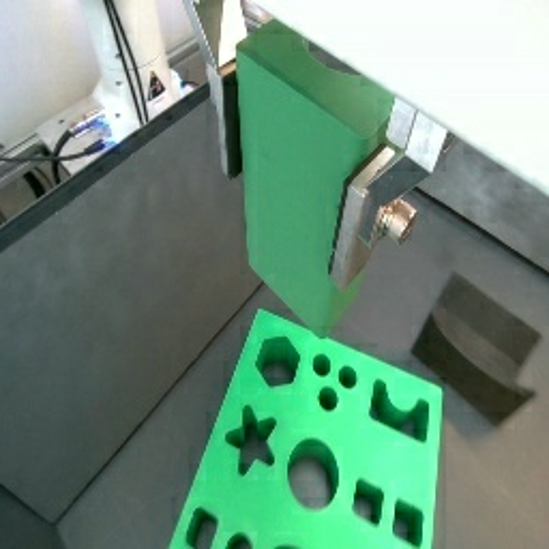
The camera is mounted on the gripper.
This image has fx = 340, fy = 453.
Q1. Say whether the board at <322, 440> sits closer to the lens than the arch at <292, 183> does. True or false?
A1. False.

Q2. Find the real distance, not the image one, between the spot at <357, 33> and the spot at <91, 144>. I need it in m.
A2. My estimate is 0.69 meters.

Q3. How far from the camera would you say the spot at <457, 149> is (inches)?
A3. About 22 inches from the camera.

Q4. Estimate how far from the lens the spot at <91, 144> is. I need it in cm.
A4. Looks like 64 centimeters.

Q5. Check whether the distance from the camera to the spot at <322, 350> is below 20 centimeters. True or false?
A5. False.

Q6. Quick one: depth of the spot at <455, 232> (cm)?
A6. That's 56 centimeters.

